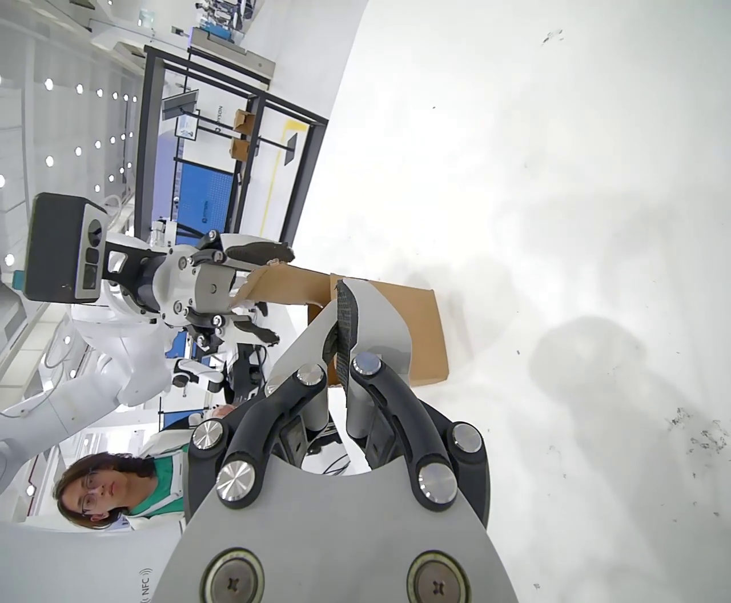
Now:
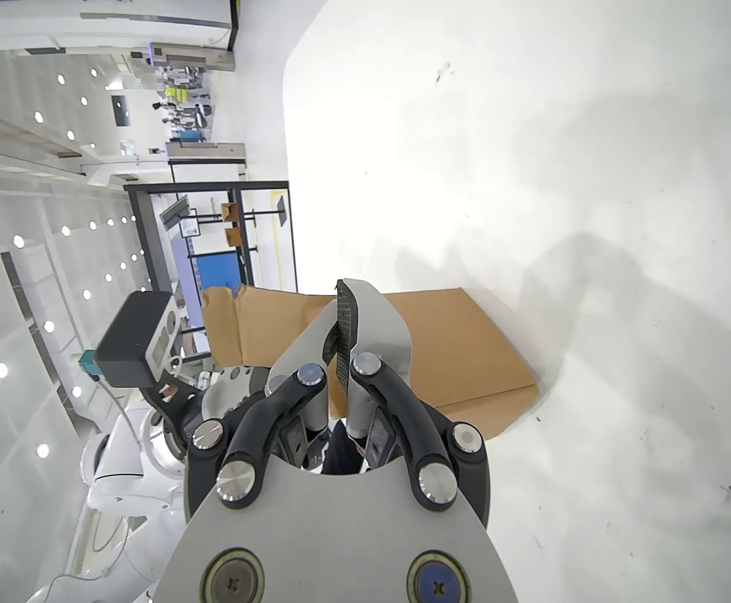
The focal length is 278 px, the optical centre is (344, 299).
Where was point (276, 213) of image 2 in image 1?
[284, 149]
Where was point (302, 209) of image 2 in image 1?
[340, 133]
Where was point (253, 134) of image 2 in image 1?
[286, 58]
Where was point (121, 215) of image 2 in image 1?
[114, 89]
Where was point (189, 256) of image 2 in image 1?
[176, 158]
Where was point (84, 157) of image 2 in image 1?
[96, 11]
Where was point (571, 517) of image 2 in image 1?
[521, 436]
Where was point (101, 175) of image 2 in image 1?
[108, 37]
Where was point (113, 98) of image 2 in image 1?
out of view
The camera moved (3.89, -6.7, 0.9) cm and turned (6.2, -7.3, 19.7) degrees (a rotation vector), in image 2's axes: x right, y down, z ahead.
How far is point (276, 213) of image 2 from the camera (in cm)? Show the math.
Same point in image 1: (284, 149)
Lens distortion: small
Corrected for the turn = (284, 149) rotated by (-6.2, 7.3, -19.7) degrees = (283, 209)
Disparity in x = 283 - 276 = 7 px, too small to triangulate
Depth: about 294.3 cm
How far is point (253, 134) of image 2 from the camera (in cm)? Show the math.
Same point in image 1: (286, 58)
Lens distortion: too large to triangulate
Depth: about 324.8 cm
